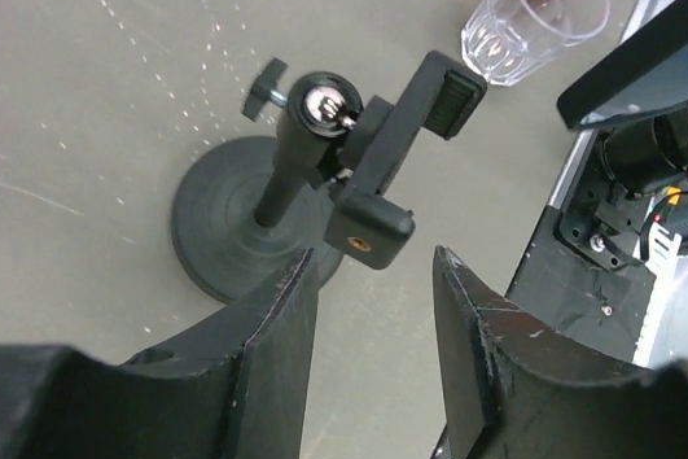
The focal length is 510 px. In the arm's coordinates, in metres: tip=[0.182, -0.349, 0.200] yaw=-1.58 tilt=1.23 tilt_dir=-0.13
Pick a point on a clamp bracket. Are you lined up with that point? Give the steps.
Clamp bracket: at (395, 151)
Where the gripper would land if lowered vertically: (364, 268)
Error right in the image ≈ 0.004 m
Error up in the image ≈ 0.033 m
Image right, in the arm's axes = (cos(yaw), sin(yaw)) = (cos(-1.58), sin(-1.58)) = (-0.009, -1.000)
Image up, in the arm's axes = (-sin(yaw), cos(yaw)) = (1.000, -0.009)
Move = error right * image right + error up * image up = 0.004 * (-0.009, -1.000) + 0.033 * (1.000, -0.009) = (0.033, -0.004) m
Target = tip + move = (0.182, -0.349) + (0.033, -0.004) = (0.215, -0.353) m
Distance to move = sqrt(0.033^2 + (-0.004)^2) = 0.033 m
Lined up (within 0.02 m)? 0.033 >= 0.02, so no
